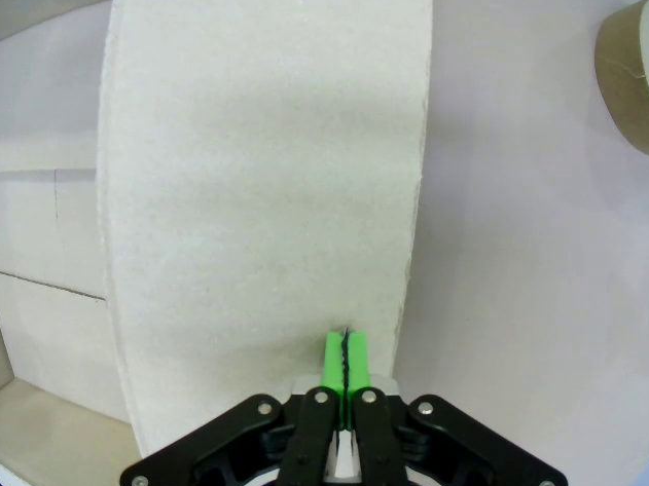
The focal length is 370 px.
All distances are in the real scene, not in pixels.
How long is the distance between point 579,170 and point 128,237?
24.9 centimetres

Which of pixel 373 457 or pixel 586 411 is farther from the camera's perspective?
pixel 586 411

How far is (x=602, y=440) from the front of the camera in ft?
0.784

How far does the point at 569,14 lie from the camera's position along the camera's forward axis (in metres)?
0.168

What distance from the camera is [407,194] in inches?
5.28

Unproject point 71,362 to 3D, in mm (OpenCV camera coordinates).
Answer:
(-225, 104, 259)

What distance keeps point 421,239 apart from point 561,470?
0.920 feet

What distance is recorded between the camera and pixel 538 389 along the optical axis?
230mm

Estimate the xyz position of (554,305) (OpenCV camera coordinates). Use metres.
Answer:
(0.157, 0.042, 0.214)

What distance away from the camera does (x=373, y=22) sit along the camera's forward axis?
0.381 feet

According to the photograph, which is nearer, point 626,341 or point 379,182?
point 379,182

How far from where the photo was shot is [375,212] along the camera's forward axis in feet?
0.441

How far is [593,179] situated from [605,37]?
0.098m

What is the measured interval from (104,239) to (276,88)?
8.2 cm

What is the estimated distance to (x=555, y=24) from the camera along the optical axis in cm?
17.1

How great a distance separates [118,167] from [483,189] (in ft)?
0.619

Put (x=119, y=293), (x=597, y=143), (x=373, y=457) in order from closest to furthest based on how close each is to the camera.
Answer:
(x=373, y=457)
(x=119, y=293)
(x=597, y=143)

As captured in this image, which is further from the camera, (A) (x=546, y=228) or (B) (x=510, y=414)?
(B) (x=510, y=414)

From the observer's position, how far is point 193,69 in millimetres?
110

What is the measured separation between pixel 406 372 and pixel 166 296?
171 mm

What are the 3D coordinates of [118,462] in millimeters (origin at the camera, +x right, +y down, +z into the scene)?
(-168, 177, 226)

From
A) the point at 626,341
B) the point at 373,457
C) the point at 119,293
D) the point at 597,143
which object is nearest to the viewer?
the point at 373,457

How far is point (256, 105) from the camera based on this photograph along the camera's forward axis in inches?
4.63
